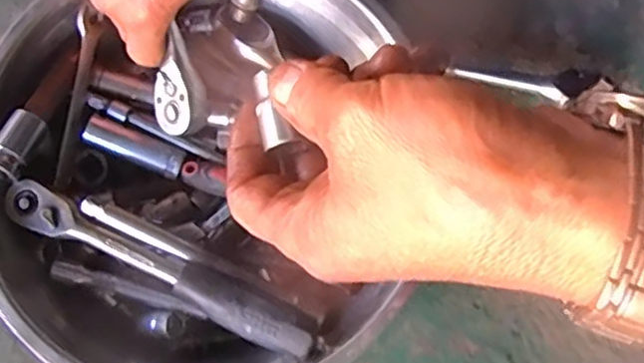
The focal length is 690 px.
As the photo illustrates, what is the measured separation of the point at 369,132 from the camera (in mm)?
187

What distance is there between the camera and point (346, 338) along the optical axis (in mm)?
383

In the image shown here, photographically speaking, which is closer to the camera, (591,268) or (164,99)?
(591,268)

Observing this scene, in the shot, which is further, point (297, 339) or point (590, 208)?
point (297, 339)

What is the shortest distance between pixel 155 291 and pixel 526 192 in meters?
0.278

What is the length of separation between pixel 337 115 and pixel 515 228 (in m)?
0.057

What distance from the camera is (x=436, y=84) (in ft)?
0.611

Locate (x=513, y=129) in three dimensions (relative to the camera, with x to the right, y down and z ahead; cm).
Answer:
(4.6, -1.3, 17.7)

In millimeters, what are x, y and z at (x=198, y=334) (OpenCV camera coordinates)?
(-75, 93, 417)

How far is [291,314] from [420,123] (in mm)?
229

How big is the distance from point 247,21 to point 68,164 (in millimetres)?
144

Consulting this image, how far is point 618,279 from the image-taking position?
0.164 m

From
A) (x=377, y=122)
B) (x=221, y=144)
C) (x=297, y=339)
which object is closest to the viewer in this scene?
(x=377, y=122)

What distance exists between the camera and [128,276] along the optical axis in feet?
1.329

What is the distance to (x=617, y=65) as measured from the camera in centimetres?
50.8

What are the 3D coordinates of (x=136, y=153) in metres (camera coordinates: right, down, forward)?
(-0.115, -0.018, 0.415)

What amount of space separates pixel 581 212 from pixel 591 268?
0.047 feet

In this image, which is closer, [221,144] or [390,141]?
[390,141]

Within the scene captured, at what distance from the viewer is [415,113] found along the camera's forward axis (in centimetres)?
18.3

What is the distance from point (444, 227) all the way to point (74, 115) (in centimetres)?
30.3

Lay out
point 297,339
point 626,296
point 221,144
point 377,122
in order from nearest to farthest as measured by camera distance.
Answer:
1. point 626,296
2. point 377,122
3. point 297,339
4. point 221,144

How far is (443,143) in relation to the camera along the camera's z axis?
178 mm

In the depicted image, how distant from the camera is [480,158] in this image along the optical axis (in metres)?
0.173
